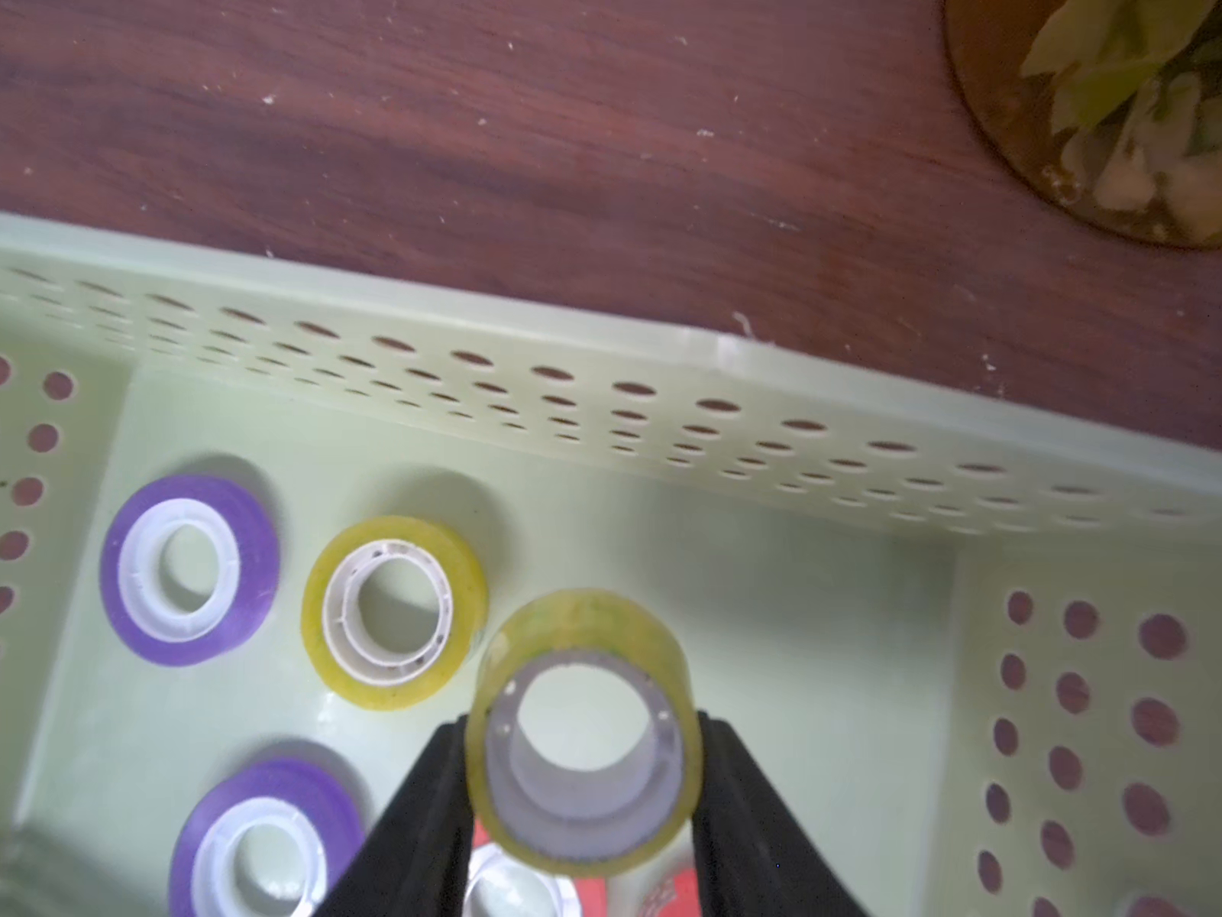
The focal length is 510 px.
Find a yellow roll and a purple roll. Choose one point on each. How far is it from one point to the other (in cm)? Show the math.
Yellow roll: at (382, 679), depth ≈ 14.6 cm
Purple roll: at (173, 638), depth ≈ 16.0 cm
Offset in the image plane ≈ 7.0 cm
Depth offset = 16.0 − 14.6 = 1.4 cm
Distance = √(offset in the image plane² + depth offset²) = √(7.0² + 1.4²) = 7.1 cm
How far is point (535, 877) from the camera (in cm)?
14.7
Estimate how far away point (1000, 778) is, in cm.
13.4
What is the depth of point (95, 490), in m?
0.169
